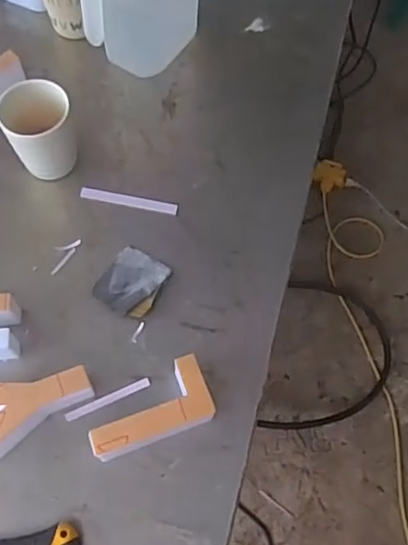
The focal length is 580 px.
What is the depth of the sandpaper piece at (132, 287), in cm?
59.4
